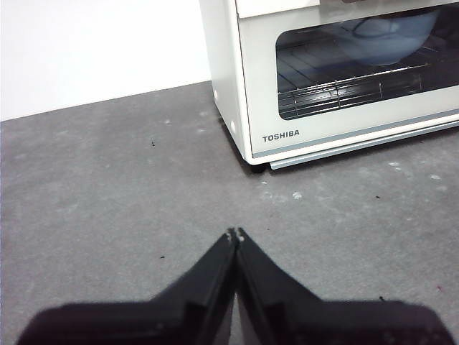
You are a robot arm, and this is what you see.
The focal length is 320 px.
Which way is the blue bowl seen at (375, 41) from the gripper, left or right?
Right.
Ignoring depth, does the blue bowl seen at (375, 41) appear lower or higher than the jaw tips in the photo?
Higher.
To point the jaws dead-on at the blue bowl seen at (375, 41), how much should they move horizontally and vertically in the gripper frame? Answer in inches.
5.4 in to the right; 3.1 in up.
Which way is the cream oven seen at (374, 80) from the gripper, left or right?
Right.
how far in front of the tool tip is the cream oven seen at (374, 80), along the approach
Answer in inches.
10.0 in.
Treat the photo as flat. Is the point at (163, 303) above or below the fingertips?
Below.
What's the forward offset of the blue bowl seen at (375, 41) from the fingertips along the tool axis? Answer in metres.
0.243 m.
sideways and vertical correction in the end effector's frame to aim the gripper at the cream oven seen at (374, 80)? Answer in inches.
5.8 in to the right; 1.6 in up.
